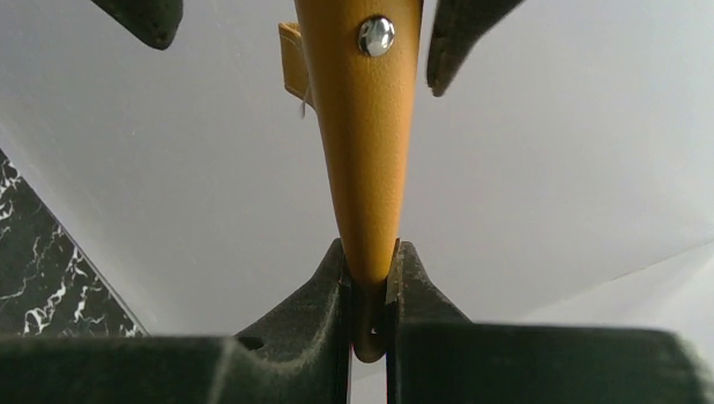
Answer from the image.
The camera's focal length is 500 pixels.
> The surface at x=629, y=16 — depth?
a: 64.1cm b: 35.3cm c: 10.8cm d: 19.5cm
a
> In this picture, how far from the camera is the card holder at x=362, y=82?
a: 7.9cm b: 4.8cm c: 12.8cm
a
> Compute the depth of the surface at x=669, y=239 in camera coordinates.
a: 19.9cm b: 40.5cm c: 82.5cm d: 9.8cm
c
> How far off is the surface at x=44, y=287 from whoever took this picture?
a: 58.8cm b: 33.9cm c: 19.5cm d: 102.0cm
a
